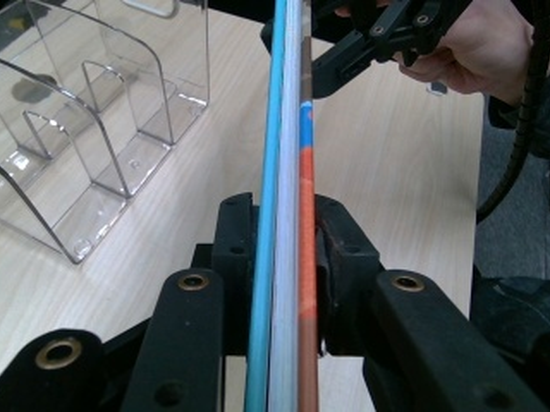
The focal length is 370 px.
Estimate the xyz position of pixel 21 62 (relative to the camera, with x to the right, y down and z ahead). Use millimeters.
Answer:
(-242, -137, 336)

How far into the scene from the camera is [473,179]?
425 millimetres

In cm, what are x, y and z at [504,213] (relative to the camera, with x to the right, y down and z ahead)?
(71.1, 2.4, 121.4)

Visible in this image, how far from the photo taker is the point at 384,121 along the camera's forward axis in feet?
1.50

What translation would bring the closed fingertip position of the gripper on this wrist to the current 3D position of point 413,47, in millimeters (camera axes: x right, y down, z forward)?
(76, -96, 99)

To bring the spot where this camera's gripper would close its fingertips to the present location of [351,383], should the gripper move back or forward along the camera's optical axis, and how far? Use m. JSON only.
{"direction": "forward", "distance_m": 0.180}

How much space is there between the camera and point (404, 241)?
1.219ft

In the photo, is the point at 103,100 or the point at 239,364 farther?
the point at 103,100

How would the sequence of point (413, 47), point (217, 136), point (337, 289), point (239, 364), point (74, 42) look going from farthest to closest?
point (217, 136)
point (74, 42)
point (239, 364)
point (413, 47)
point (337, 289)

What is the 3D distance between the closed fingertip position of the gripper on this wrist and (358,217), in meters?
0.28

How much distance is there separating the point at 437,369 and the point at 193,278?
4.4 cm

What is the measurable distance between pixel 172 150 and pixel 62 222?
0.433 ft

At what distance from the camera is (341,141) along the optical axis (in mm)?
432

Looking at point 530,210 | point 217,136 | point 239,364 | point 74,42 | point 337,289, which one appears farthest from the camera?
point 530,210

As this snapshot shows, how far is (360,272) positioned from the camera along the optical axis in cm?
7.8

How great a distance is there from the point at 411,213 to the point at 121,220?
28.8 centimetres

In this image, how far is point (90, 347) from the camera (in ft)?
0.19

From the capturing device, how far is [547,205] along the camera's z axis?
4.108 ft

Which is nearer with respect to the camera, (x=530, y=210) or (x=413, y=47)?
(x=413, y=47)

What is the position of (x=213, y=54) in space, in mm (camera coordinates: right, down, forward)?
(-82, -202, 490)

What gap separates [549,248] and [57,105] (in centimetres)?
133.2

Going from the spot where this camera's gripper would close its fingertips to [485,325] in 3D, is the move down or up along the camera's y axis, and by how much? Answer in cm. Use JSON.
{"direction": "down", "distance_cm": 10.6}

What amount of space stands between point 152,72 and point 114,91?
0.453ft

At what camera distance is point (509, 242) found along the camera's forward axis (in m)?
1.16

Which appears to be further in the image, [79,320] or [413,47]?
[79,320]

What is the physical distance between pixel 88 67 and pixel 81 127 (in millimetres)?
105

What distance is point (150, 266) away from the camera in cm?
32.5
